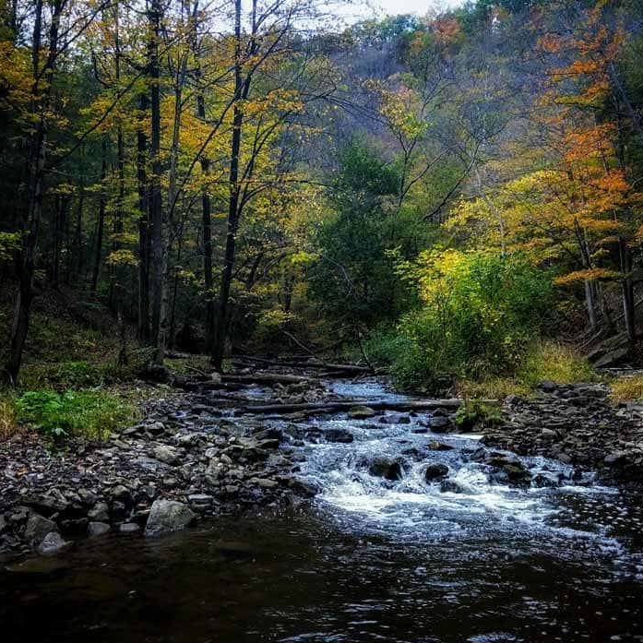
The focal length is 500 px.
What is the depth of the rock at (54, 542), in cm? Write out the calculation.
Edges: (38, 543), (67, 543)
Physical size: about 28.8 cm
Apparent size = 67 - 38 = 29 px
Distance = focal length * physical size / apparent size = 500 * 28.8 / 29 = 496.6 cm
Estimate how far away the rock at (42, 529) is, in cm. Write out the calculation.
Edges: (24, 530), (57, 530)
Physical size: about 34.0 cm
Apparent size = 57 - 24 = 33 px
Distance = focal length * physical size / apparent size = 500 * 34.0 / 33 = 515.2 cm
